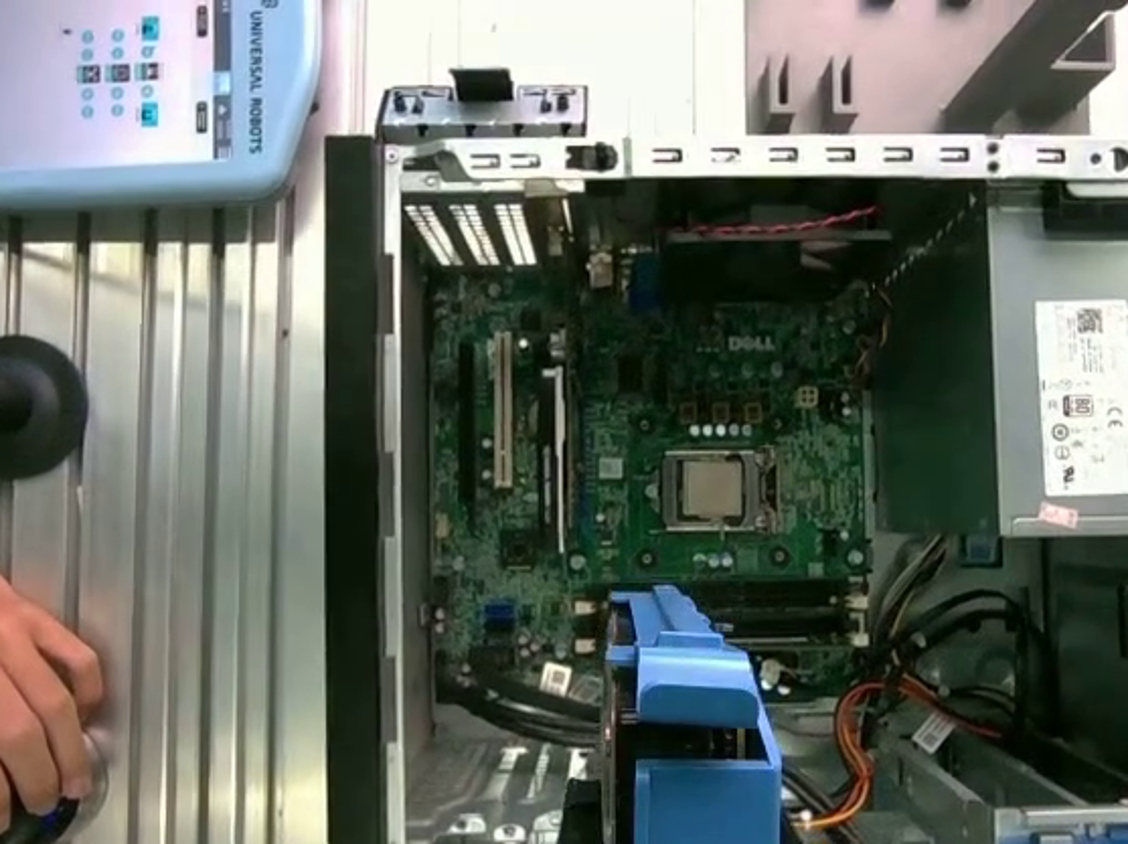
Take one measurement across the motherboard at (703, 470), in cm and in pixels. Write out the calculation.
Real size ≈ 24.1 cm
Endpoints: (433, 473), (862, 469)
Apparent size = sqrt((862 - 433)^2 + (473 - 469)^2) = 429 px
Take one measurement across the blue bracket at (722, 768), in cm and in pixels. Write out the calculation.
Real size ≈ 2.0 cm
Endpoints: (636, 776), (780, 764)
Apparent size = sqrt((780 - 636)^2 + (776 - 764)^2) = 144 px
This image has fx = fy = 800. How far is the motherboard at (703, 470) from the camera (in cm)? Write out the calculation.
Distance = focal length * real size / apparent size = 800 * 24.1 / 429 = 44.9 cm
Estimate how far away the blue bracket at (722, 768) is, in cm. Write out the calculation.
Distance = focal length * real size / apparent size = 800 * 2.0 / 144 = 11.1 cm
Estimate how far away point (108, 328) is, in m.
0.46
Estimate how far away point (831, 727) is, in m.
0.45
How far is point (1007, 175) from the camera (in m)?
0.30
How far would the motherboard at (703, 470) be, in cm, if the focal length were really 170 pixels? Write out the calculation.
Distance = focal length * real size / apparent size = 170 * 24.1 / 429 = 9.6 cm
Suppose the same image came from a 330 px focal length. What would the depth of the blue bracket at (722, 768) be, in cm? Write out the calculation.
Distance = focal length * real size / apparent size = 330 * 2.0 / 144 = 4.6 cm
